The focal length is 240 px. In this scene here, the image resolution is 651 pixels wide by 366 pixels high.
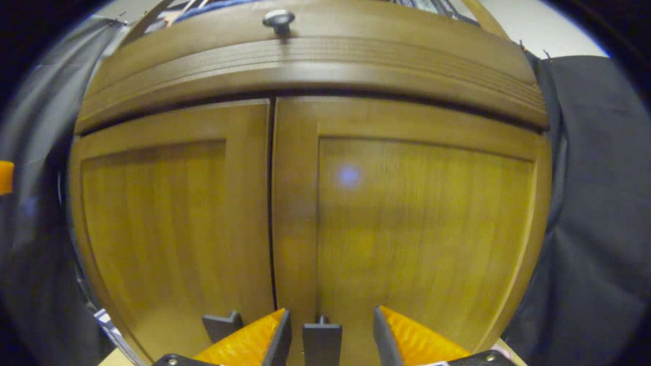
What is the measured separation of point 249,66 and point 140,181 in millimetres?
136

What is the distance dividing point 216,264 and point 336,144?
13.8cm

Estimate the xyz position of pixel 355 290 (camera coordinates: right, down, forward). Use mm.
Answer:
(24, 95, 160)

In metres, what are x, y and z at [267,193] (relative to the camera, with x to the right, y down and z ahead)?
(-0.040, 0.007, 0.152)

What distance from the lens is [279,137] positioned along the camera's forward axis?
14.8cm

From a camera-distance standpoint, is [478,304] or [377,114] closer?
[377,114]

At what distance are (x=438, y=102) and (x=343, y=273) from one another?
0.165 metres

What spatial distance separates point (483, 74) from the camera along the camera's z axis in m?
0.150

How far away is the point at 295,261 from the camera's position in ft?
0.512

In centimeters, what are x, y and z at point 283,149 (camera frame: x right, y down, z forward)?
(-2.8, -2.6, 14.9)

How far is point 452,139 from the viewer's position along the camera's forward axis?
0.497 ft

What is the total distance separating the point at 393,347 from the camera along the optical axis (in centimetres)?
8.1

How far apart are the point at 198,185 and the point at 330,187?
96 millimetres

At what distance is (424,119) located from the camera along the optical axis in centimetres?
15.0

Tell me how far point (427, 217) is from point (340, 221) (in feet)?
0.218

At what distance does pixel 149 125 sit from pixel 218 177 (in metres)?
0.086

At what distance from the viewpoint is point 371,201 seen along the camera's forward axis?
155 mm

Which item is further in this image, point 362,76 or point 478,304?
point 478,304

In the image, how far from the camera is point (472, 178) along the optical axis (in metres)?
0.158

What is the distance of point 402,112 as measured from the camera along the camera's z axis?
0.490ft
